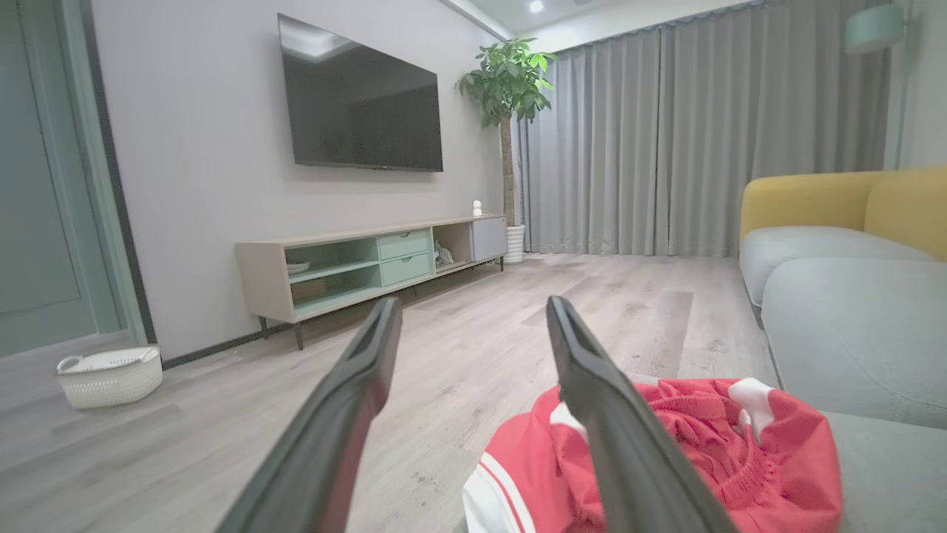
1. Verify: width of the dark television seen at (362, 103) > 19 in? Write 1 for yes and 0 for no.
1
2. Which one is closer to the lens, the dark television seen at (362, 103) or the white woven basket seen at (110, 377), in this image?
The white woven basket
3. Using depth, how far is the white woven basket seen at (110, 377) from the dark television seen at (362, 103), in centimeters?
182 cm
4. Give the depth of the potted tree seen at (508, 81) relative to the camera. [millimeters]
3066 mm
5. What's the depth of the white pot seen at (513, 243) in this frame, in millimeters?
3492 mm
